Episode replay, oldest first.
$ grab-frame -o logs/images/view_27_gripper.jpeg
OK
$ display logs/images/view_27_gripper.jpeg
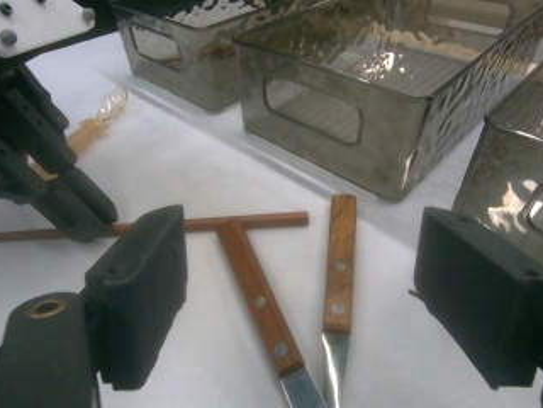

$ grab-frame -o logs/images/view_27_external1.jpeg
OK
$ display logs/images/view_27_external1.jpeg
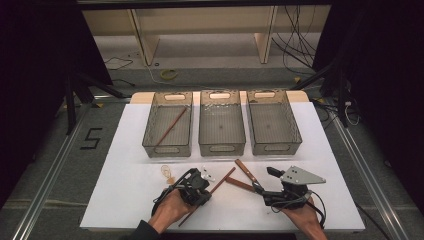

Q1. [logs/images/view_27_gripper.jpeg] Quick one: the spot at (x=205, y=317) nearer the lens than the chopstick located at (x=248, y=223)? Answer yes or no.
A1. yes

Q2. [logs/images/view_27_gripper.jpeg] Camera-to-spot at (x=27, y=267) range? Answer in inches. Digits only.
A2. 8.6

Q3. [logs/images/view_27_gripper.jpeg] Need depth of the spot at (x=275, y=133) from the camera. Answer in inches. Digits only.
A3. 11.4

